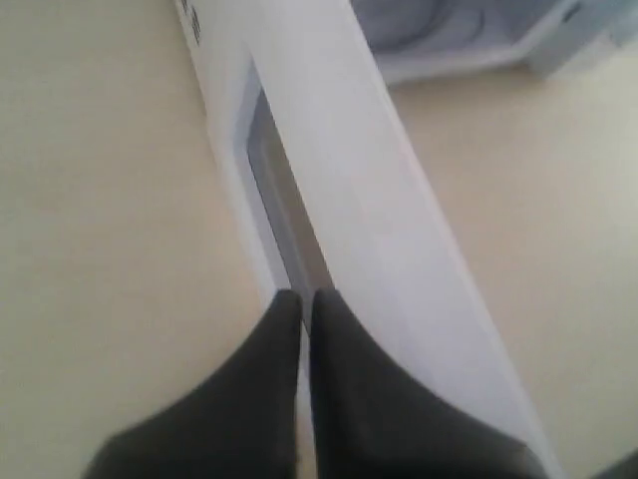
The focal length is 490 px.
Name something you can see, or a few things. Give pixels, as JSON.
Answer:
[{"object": "door", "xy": [370, 200]}]

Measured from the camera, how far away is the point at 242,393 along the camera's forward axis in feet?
0.237

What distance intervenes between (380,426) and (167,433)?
0.026 m

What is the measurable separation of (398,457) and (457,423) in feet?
0.045

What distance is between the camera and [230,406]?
0.068 m

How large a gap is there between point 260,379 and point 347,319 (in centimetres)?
2.8

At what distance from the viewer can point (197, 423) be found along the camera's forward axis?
62 mm

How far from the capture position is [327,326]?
9.8cm

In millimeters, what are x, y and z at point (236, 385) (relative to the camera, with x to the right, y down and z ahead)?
(-12, 26, 75)

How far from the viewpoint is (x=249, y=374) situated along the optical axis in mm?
78

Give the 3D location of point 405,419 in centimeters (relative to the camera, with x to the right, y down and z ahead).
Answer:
(1.1, 2.6, 6.4)

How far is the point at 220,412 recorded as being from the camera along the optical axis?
66 millimetres

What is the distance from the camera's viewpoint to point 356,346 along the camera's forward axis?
3.49 inches

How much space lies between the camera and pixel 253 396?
7.1 cm
